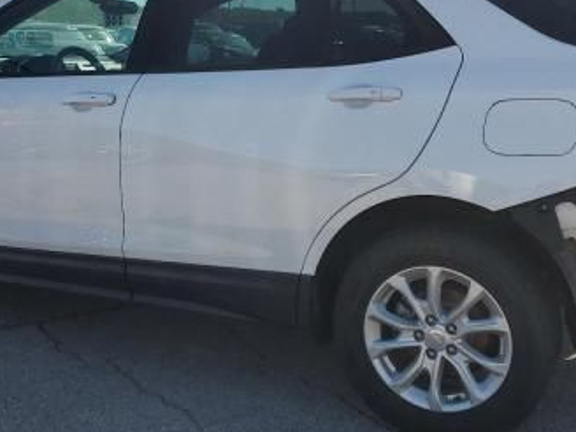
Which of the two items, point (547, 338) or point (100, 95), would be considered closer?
point (547, 338)

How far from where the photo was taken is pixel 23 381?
13.1 feet

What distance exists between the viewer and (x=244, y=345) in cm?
452

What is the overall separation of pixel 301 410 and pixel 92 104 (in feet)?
5.13

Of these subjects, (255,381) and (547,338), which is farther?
(255,381)

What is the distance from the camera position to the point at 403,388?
352 cm

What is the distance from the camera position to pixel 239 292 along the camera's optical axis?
3.75 meters

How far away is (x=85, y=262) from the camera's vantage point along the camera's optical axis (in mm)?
4066

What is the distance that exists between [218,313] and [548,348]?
52.7 inches

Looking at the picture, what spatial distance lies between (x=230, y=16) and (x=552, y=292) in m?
1.71

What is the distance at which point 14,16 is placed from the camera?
4.28m

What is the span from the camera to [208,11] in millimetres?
3887

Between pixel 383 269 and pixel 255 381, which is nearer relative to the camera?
pixel 383 269

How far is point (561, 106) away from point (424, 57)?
54cm

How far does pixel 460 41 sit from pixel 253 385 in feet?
5.65

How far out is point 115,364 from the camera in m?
4.22

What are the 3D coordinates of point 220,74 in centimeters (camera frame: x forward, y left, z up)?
(374, 28, 58)

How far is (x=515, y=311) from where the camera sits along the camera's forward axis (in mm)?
3288

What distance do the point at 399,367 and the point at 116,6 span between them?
201cm

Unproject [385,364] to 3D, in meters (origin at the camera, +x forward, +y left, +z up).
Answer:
(3.55, -0.37, -0.57)

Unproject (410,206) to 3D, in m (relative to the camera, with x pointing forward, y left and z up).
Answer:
(3.45, -0.46, 0.04)
